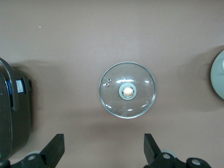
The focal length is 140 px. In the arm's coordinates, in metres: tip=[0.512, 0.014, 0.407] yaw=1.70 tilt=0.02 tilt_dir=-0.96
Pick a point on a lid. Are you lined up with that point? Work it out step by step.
Lid: at (112, 98)
Spot straight below the gripper: (112, 90)
Offset right in the picture ≈ -0.003 m
Offset up in the picture ≈ -0.031 m
Picture right, in the arm's axes = (cos(yaw), sin(yaw)) = (cos(1.70), sin(1.70)) = (-0.129, 0.992)
Picture up, in the arm's axes = (-sin(yaw), cos(yaw)) = (-0.992, -0.129)
Move = offset right × picture right + offset up × picture up = -0.003 × (-0.129, 0.992) + (-0.031) × (-0.992, -0.129) = (0.031, 0.001) m
Target = tip + move = (0.512, 0.014) + (0.031, 0.001) = (0.543, 0.015) m
Distance to move = √(0.031² + 0.001²) = 0.031 m
Lined up (within 0.02 m)? 0.031 ≥ 0.02, so no
